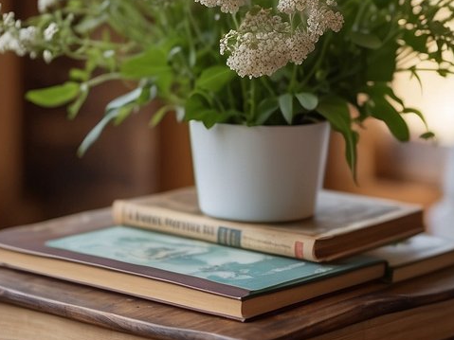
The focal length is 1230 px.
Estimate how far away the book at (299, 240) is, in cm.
130.9
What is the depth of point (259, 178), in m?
1.290
